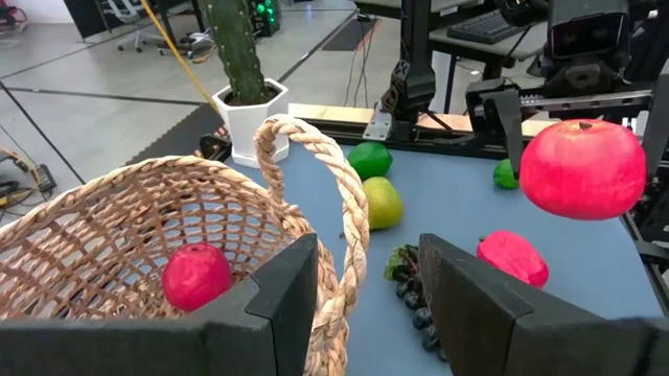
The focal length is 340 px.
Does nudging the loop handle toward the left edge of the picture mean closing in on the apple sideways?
No.
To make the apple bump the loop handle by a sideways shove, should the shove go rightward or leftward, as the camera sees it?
Leftward.
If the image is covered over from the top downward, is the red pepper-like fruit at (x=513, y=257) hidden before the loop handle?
No.
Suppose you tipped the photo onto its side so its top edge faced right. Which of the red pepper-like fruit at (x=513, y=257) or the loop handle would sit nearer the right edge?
The loop handle.
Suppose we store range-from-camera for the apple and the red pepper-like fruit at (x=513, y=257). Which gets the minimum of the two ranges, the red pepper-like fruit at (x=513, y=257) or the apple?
The apple.
